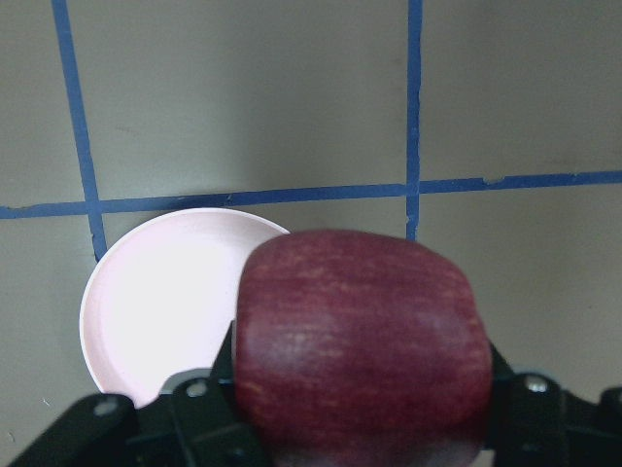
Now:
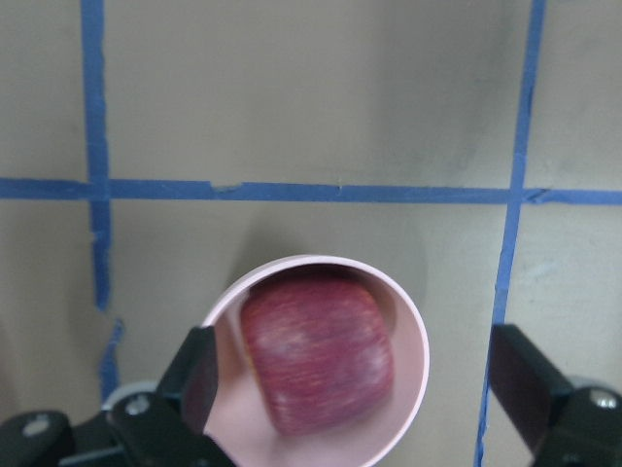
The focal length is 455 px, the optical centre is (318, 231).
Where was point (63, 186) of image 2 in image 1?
[391, 187]
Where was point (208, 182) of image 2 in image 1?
[481, 178]
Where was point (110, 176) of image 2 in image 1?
[420, 179]
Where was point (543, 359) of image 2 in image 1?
on the gripper
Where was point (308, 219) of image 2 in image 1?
[550, 199]
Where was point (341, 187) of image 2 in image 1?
[576, 174]
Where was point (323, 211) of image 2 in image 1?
[561, 193]
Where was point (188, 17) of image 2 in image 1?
[473, 67]
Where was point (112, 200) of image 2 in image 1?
[420, 195]
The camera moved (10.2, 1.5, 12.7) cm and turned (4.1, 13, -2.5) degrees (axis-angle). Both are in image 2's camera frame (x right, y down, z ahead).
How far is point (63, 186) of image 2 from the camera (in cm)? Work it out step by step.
Same point in image 1: (391, 187)
Lens distortion: small
With the camera's turn undone = (391, 187) rotated by (-4.1, -13, 2.5) degrees = (288, 221)
Parallax in x = 288 − 63 = 225 px
Pixels from centre = 288 − 318 = -30 px
Depth = (focal length × move right − pixels from centre × move ahead) / parallax = (455 × 10.2 − (-30) × 12.7) / 225 = (4641 − (-381)) / 225 = 5022 / 225 = 22.3 cm
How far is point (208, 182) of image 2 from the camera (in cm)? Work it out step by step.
Same point in image 1: (481, 178)
Lens distortion: small
With the camera's turn undone = (481, 178) rotated by (-4.1, -13, 2.5) degrees = (372, 217)
Parallax in x = 372 − 208 = 164 px
Pixels from centre = 372 − 318 = 54 px
Depth = (focal length × move right − pixels from centre × move ahead) / parallax = (455 × 10.2 − 54 × 12.7) / 164 = (4641 − 685.8) / 164 = 3955.2 / 164 = 24.1 cm
